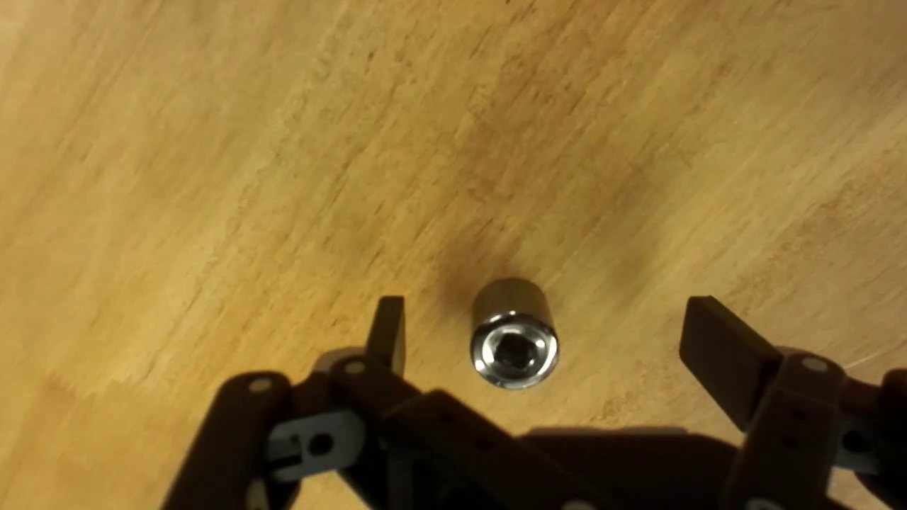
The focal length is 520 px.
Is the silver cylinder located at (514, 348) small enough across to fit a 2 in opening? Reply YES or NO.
YES
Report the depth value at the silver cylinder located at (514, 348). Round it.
around 16 cm
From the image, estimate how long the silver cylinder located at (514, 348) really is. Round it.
around 4 cm
